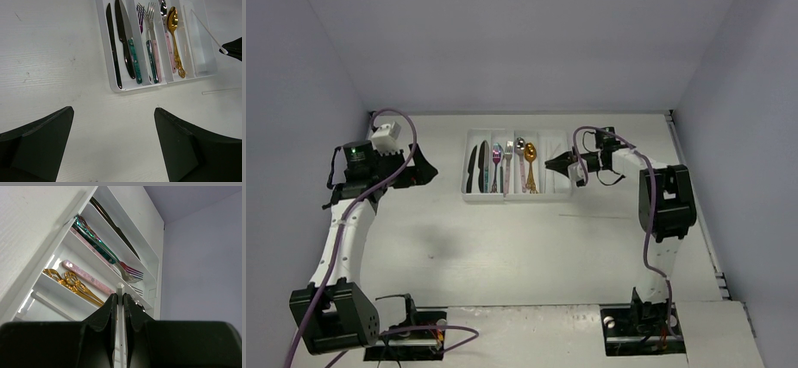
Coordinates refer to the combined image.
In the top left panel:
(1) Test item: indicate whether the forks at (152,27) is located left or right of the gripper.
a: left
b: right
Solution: b
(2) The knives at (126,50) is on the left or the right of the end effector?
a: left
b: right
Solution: b
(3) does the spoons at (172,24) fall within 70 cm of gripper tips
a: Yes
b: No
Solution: a
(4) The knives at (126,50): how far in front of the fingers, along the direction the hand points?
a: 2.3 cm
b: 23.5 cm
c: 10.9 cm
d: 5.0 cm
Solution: b
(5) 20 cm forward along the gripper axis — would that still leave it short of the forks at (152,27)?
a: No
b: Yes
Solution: b
